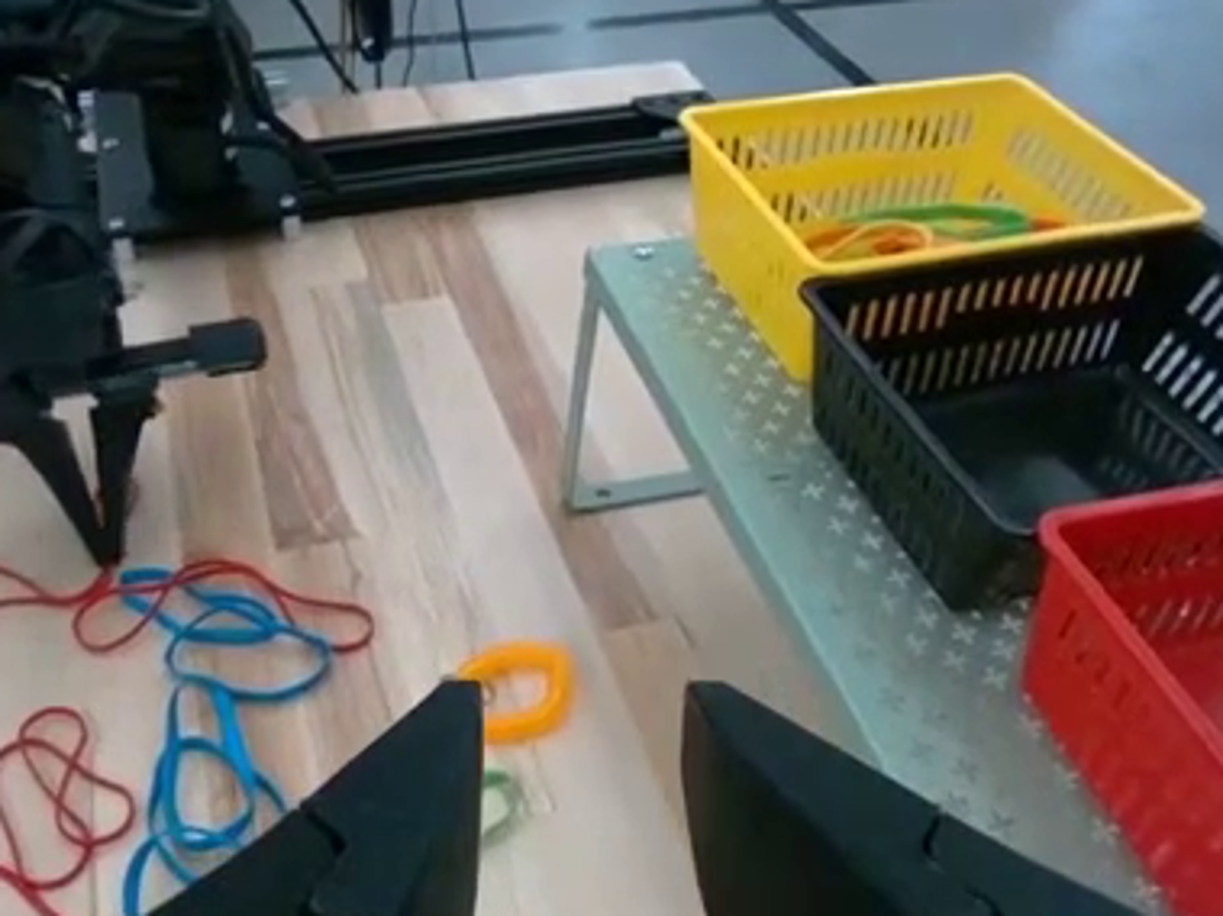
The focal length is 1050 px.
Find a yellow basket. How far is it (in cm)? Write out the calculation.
Location: (824, 156)
Endpoints: (707, 261), (1076, 113)
Apparent size = √((1076 - 707)² + (261 - 113)²) = 398 px
Physical size ≈ 15.3 cm
Distance from the camera = focal length · physical size / apparent size = 1050 · 15.3 / 398 = 40.4 cm
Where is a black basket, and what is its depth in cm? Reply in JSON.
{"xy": [1047, 378], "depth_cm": 37.7}
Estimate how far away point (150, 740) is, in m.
0.430
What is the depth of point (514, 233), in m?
0.700
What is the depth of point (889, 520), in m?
0.322
